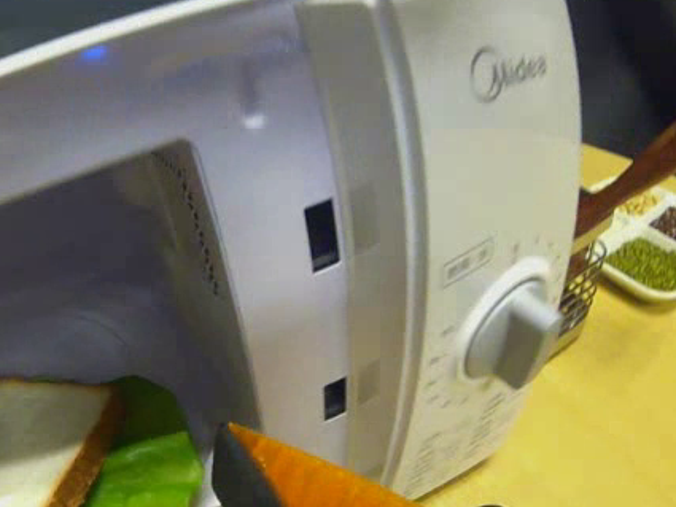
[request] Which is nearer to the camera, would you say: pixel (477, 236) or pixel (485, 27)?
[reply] Pixel (485, 27)
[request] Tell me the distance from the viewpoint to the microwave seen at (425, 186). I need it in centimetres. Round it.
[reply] Approximately 12 centimeters
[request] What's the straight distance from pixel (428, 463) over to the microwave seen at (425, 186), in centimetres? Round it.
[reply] Approximately 13 centimeters
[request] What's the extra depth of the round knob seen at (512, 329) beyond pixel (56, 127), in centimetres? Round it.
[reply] Approximately 7 centimeters
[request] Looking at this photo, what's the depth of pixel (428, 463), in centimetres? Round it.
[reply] Approximately 19 centimeters
